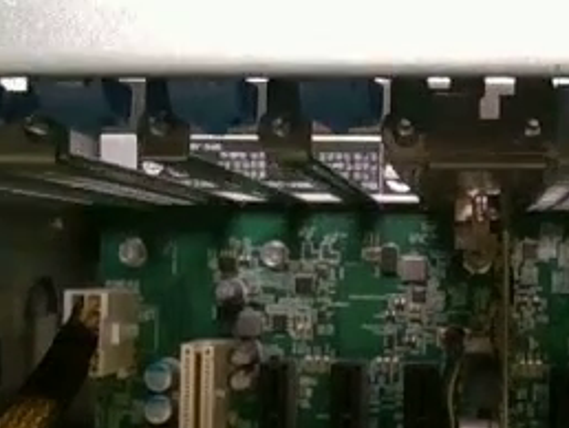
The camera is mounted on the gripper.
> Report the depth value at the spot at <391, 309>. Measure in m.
0.248 metres
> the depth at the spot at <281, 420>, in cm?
24.5 centimetres
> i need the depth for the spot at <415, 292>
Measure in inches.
9.7 inches
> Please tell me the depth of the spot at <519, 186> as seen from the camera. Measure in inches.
6.5 inches
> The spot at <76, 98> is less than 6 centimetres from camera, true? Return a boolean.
false
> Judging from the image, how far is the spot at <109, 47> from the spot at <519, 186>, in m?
0.089 metres
